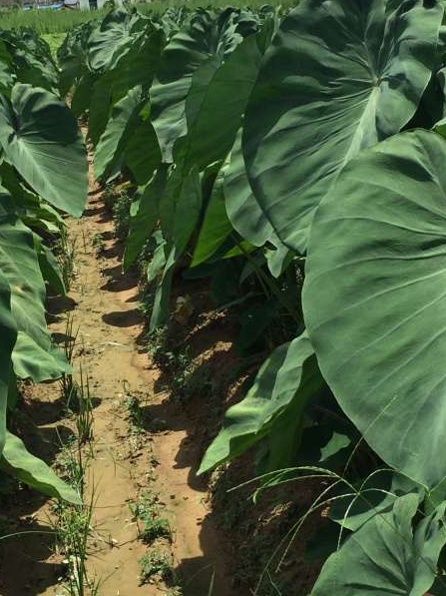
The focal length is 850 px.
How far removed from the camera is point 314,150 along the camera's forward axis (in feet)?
6.08

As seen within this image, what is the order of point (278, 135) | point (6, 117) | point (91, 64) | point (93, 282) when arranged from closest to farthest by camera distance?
point (278, 135)
point (6, 117)
point (93, 282)
point (91, 64)

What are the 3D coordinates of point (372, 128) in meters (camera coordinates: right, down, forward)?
(0.32, -0.36, 1.82)

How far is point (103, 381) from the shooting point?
374 centimetres

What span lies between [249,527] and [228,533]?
105 millimetres

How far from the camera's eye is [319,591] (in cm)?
133

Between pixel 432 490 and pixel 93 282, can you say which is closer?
pixel 432 490

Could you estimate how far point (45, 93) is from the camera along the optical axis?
405cm

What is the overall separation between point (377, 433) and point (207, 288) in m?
3.17

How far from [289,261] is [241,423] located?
0.48 meters

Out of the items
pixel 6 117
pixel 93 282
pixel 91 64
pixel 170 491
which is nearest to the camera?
pixel 170 491

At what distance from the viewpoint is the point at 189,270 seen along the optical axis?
358cm

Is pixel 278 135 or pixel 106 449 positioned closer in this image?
pixel 278 135

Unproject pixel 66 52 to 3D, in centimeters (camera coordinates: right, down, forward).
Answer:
(-219, -343, 1185)

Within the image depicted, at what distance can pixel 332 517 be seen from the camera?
1527mm

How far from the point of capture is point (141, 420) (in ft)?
10.9

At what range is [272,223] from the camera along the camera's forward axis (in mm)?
1783

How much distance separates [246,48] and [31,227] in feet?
9.05

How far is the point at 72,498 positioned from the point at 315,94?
1.18 m

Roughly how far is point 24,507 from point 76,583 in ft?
1.69

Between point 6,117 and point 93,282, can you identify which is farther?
point 93,282

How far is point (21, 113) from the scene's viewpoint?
13.2ft

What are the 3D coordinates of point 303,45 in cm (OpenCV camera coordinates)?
(18, -55, 186)
